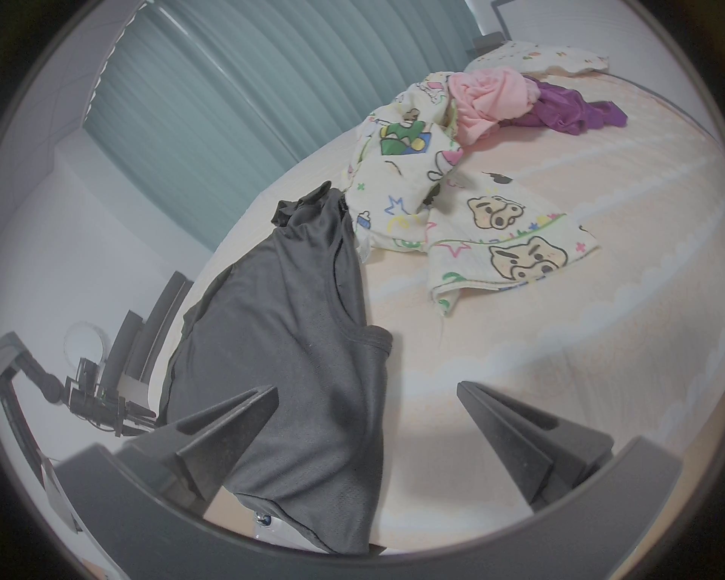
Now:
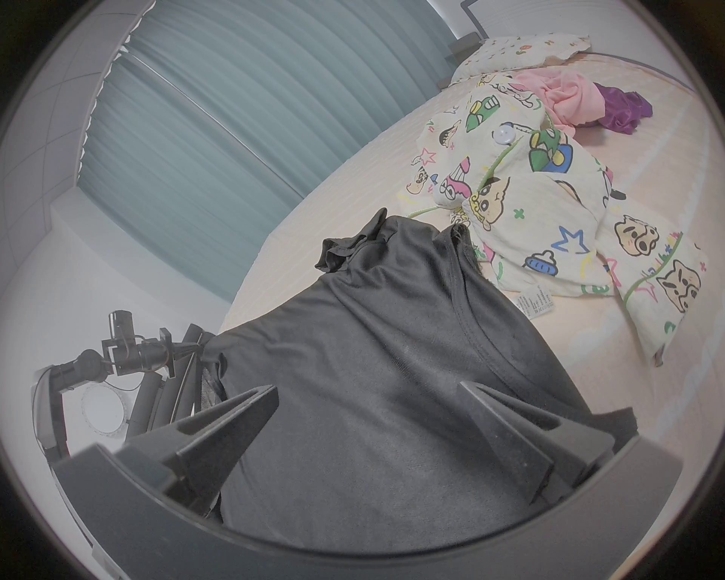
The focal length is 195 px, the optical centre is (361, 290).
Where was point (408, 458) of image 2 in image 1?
[269, 345]
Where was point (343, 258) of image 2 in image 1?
[289, 217]
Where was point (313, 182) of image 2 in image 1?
[310, 148]
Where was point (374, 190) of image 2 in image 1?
[340, 164]
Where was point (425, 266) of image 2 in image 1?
[328, 225]
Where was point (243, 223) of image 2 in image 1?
[238, 179]
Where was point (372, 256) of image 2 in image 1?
[304, 216]
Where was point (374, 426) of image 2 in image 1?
[263, 326]
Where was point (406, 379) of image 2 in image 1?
[286, 296]
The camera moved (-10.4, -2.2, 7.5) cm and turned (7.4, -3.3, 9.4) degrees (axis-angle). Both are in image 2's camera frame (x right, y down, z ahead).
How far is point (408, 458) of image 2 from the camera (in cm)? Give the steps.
In image 1: (269, 345)
Lens distortion: too large to triangulate
Depth by eye ≈ 10.8 cm
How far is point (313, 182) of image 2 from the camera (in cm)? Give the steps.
In image 1: (310, 148)
Lens distortion: too large to triangulate
Depth by eye ≈ 137.8 cm
